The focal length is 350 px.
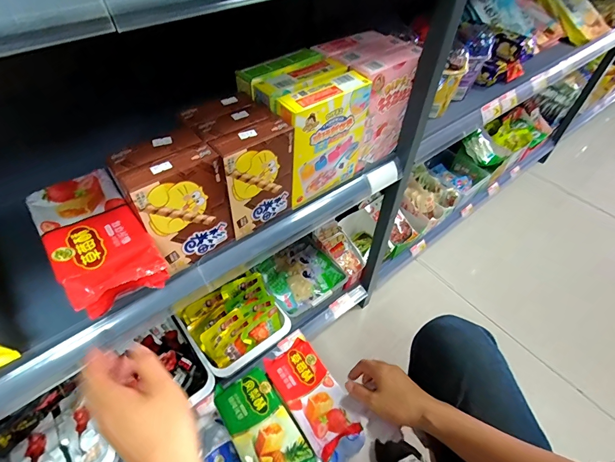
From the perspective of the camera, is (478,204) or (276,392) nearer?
(276,392)

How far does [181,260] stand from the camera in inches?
18.40

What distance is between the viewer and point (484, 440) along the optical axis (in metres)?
0.42

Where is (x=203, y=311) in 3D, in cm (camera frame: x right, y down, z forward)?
(-25.0, 19.4, 83.6)

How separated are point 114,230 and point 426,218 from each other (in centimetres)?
90.3

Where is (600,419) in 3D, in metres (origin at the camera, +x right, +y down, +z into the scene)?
(0.780, 0.502, 0.926)

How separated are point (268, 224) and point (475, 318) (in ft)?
2.80

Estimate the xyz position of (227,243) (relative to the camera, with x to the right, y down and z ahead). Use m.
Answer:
(-0.118, 0.018, 0.511)

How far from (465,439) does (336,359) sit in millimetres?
592

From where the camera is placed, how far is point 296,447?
560mm

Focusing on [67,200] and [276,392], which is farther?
[276,392]

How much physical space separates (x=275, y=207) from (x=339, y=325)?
2.077ft

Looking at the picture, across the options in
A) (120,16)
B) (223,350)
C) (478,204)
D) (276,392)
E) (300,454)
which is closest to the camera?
(120,16)

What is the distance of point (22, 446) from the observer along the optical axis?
2.241ft

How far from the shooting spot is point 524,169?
4.737 feet

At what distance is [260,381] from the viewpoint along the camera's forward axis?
626mm

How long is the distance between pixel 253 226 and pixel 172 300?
0.15 m

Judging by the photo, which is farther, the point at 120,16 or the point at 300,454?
the point at 300,454

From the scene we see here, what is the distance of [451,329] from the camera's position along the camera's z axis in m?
0.51

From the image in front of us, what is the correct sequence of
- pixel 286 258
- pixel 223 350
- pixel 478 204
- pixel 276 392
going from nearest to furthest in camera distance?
pixel 276 392, pixel 223 350, pixel 286 258, pixel 478 204

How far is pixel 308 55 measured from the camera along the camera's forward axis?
21.24 inches

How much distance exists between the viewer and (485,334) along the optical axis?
0.52 m

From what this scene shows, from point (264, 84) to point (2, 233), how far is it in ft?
1.48
